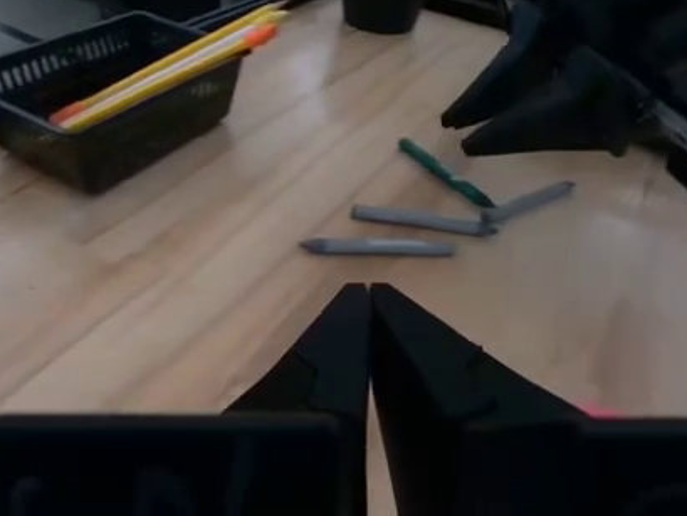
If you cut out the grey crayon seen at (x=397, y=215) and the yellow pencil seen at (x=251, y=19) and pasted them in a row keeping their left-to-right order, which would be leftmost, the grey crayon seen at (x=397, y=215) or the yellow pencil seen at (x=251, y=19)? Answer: the yellow pencil
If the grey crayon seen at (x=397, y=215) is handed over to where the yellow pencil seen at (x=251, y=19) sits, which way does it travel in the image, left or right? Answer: left
